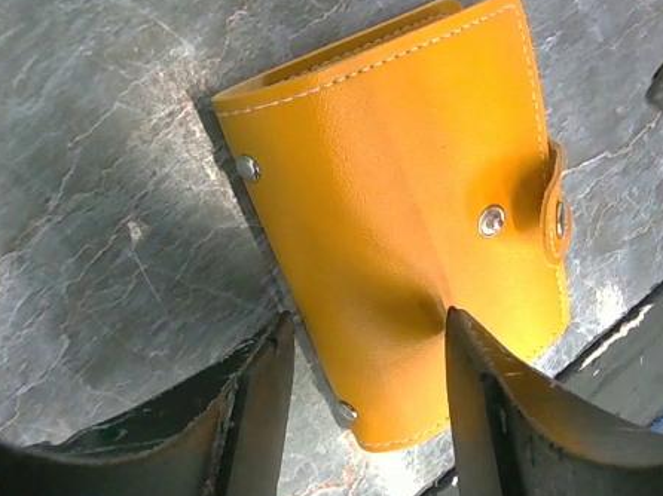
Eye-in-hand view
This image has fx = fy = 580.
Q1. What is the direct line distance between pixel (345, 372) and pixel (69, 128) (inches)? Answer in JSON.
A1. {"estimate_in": 3.4}

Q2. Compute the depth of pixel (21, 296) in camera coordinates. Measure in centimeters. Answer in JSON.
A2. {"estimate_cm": 12.5}

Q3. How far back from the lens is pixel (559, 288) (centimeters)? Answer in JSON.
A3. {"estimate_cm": 17.0}

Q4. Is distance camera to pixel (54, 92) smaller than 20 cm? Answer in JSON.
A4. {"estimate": true}

